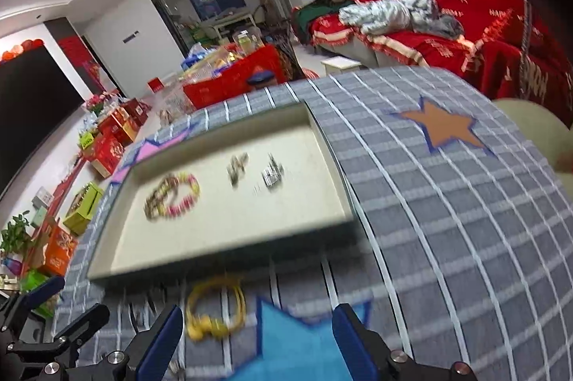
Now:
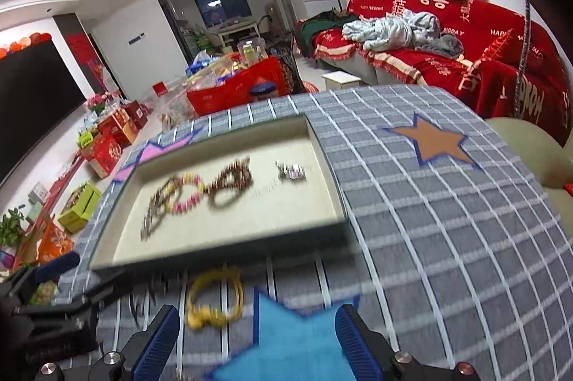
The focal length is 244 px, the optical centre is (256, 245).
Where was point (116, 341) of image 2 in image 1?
[119, 348]
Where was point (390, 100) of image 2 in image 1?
[394, 84]
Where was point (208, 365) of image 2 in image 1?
[211, 378]
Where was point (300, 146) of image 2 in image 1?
[301, 136]
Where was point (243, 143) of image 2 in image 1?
[241, 136]
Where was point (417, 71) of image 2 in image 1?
[419, 53]
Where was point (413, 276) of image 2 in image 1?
[428, 277]
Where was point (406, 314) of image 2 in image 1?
[421, 319]
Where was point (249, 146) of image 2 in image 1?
[248, 138]
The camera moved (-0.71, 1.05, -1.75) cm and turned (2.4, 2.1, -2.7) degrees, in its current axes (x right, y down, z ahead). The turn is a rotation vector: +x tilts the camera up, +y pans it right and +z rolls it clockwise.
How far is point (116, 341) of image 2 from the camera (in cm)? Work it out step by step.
Same point in image 1: (119, 348)
Lens distortion: too large to triangulate
Depth ≈ 21.3 cm
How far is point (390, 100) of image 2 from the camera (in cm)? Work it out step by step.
Same point in image 1: (394, 84)
Lens distortion: too large to triangulate
Depth ≈ 34.0 cm
